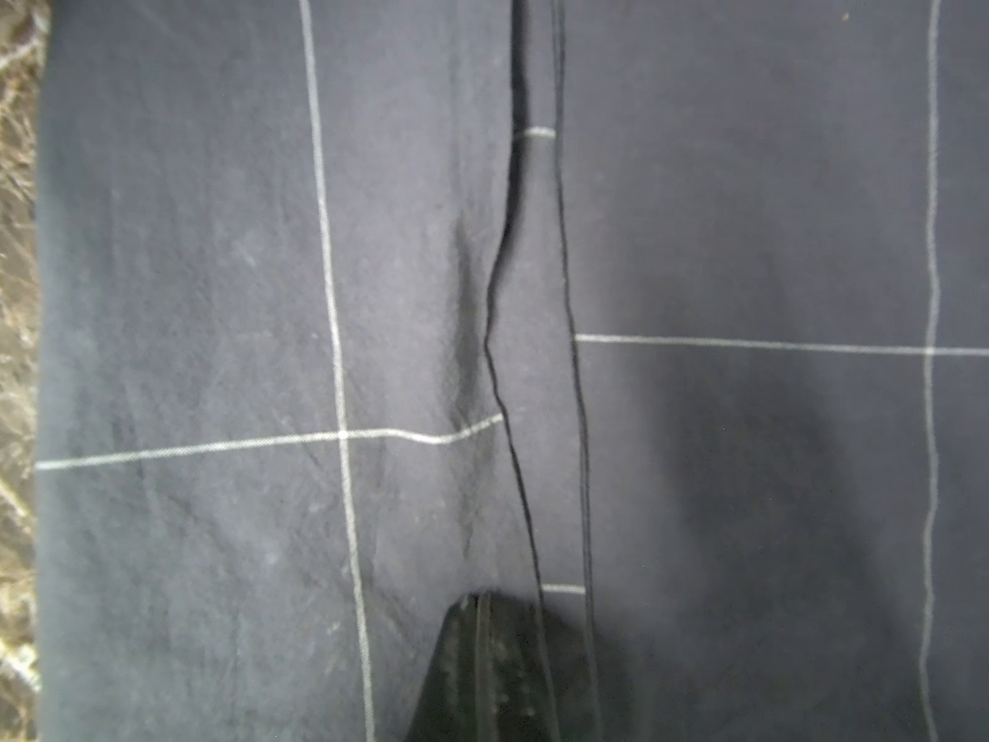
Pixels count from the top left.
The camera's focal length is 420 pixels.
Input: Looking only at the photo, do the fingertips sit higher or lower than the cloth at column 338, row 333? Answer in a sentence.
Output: The fingertips are lower in the photo.
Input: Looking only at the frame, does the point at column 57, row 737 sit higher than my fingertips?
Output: No.
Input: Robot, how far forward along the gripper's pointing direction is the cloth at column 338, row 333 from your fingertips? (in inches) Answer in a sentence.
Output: The approach-axis offset between the TCP and the cloth at column 338, row 333 is 1.0 in.
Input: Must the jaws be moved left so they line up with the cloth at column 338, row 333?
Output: yes
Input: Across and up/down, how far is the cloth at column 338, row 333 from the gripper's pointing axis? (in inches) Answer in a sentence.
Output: To center the cloth at column 338, row 333 on the tool axis, the gripper moves 1.2 in to the left and 2.1 in up.
